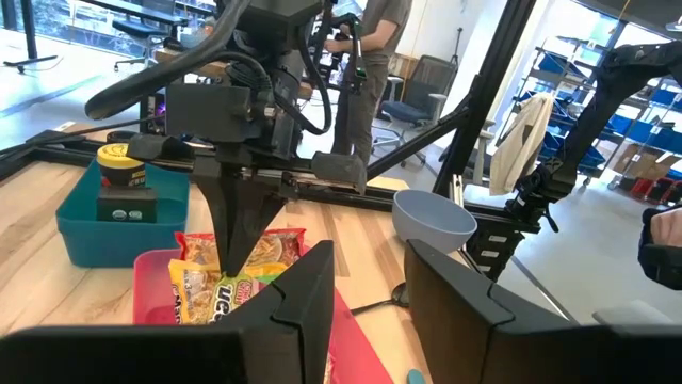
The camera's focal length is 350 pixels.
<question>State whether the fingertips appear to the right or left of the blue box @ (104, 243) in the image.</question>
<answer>right</answer>
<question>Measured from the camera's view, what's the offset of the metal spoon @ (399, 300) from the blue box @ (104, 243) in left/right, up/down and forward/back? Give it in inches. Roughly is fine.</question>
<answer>13 inches right / 3 inches down / 3 inches forward</answer>
